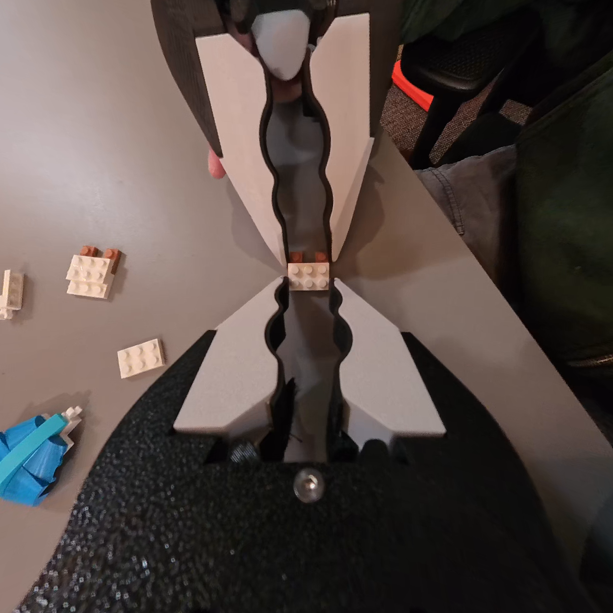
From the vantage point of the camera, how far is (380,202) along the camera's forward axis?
6.61 inches

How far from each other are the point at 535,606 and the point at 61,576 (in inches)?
2.87

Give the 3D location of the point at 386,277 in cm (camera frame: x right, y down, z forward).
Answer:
(4.9, -1.8, 15.7)

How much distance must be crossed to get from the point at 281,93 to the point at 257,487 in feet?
0.579

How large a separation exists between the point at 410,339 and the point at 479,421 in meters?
0.032

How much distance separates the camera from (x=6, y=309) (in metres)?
0.156

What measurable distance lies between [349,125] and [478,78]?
14.5 cm

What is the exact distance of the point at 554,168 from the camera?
19.3cm

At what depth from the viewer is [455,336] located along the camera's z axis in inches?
5.83

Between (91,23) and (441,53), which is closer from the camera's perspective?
(441,53)

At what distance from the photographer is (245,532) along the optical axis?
44 millimetres

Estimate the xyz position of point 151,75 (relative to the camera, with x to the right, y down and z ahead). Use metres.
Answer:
(-0.119, -0.178, 0.198)

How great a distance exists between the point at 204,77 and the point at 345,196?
76mm

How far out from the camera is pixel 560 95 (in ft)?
0.617

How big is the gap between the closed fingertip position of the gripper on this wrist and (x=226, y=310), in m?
0.052

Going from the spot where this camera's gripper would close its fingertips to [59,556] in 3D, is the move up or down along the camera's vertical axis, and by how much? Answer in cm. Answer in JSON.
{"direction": "down", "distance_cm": 5.8}

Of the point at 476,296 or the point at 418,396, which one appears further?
the point at 476,296

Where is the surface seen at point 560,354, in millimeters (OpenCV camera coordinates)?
(215, 40, 217)

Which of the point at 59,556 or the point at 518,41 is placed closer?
the point at 59,556

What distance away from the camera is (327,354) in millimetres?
149

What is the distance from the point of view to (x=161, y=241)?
16.8 cm

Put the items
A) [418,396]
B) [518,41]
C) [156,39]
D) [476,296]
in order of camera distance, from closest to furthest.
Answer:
[418,396], [476,296], [518,41], [156,39]

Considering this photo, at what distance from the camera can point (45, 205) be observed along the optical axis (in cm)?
17.7

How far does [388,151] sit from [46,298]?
242 millimetres

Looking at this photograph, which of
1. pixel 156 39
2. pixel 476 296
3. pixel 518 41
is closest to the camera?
pixel 476 296

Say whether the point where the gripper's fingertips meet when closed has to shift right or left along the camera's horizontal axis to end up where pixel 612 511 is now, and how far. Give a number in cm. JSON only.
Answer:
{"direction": "right", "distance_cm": 15.0}

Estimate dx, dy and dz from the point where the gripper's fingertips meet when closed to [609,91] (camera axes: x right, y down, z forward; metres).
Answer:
(0.179, -0.113, 0.000)
